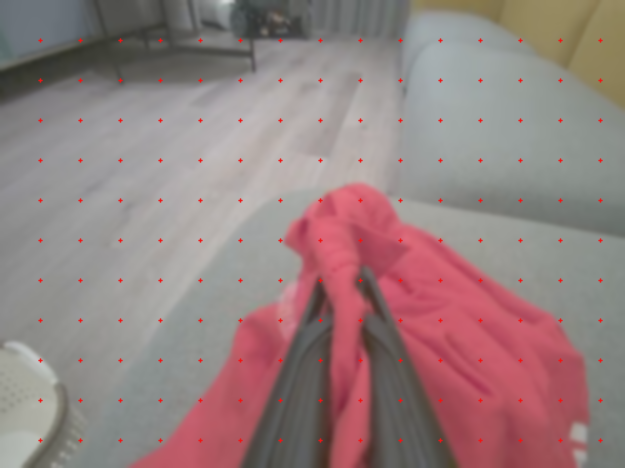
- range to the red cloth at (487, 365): 0.11 m
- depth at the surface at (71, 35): 1.74 m
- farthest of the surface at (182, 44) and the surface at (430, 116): the surface at (182, 44)
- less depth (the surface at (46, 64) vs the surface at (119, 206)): the surface at (119, 206)
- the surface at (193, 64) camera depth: 2.07 m
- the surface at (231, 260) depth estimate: 0.31 m
